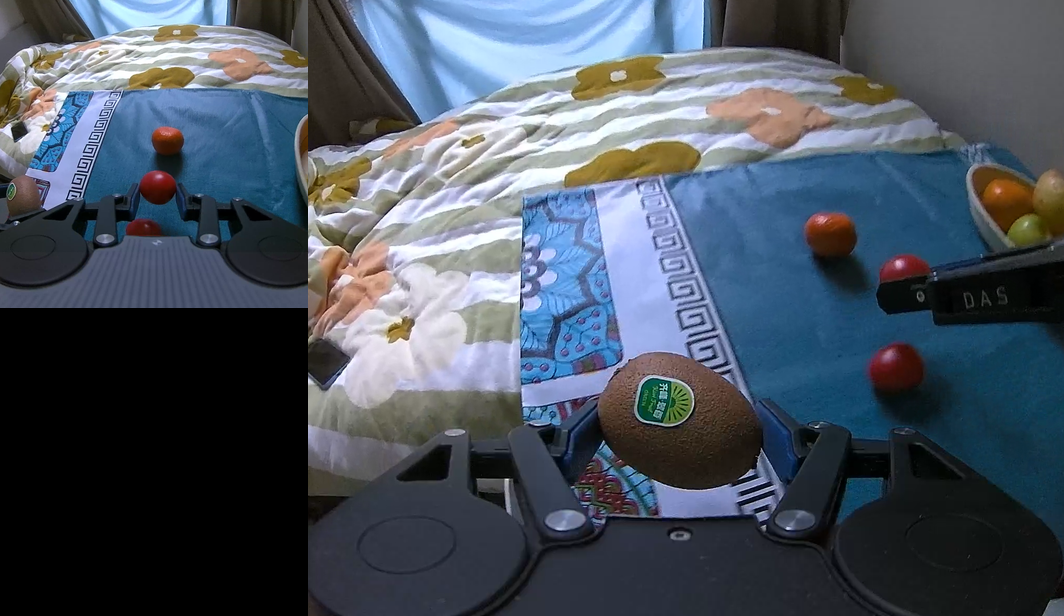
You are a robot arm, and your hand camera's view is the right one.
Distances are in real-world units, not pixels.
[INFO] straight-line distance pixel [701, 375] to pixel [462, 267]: 57cm
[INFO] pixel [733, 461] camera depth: 12cm
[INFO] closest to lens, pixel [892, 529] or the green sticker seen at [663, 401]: pixel [892, 529]
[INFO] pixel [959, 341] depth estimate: 23cm
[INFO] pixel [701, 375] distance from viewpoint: 13cm
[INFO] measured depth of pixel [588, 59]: 124cm
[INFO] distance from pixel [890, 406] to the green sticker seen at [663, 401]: 15cm
